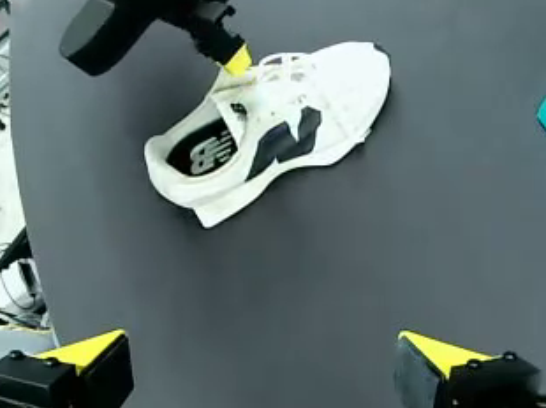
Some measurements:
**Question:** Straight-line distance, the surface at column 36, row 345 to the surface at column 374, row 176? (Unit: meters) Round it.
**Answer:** About 0.95 m apart.

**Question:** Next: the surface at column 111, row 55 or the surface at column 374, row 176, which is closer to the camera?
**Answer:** The surface at column 111, row 55 sits closer.

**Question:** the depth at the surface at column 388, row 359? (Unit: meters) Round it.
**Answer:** It's roughly 0.34 m from the lens.

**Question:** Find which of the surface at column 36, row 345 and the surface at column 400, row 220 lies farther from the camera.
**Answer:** The surface at column 36, row 345 lies farther out.

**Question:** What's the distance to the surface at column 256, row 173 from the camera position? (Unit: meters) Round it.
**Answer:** Roughly 0.36 m.

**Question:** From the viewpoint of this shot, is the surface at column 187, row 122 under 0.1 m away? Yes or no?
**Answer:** no

